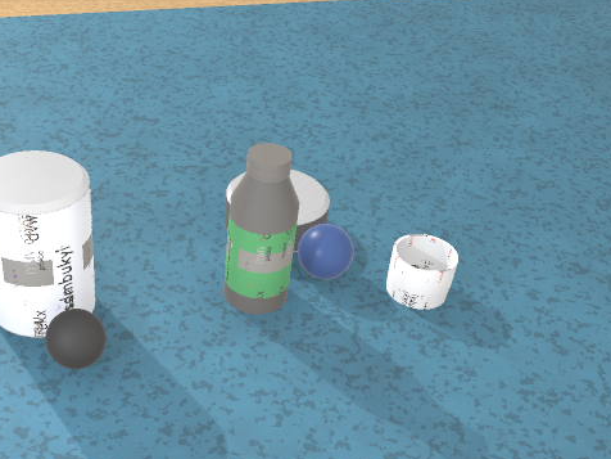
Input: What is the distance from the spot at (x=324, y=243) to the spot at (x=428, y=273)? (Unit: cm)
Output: 8 centimetres
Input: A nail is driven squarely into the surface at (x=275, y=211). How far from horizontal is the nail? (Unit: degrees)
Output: 25 deg
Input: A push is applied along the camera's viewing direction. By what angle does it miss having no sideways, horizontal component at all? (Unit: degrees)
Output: 56 deg
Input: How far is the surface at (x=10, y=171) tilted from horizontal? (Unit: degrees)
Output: 0 deg
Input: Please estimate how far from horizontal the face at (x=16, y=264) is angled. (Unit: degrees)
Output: 90 deg
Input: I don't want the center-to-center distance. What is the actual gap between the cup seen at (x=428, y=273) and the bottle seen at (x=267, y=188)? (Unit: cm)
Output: 8 centimetres
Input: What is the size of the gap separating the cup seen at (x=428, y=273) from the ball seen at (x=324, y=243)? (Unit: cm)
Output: 3 centimetres
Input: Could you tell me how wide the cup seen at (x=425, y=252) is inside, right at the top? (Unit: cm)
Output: 4 centimetres
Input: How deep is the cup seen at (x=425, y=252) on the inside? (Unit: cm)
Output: 3 centimetres
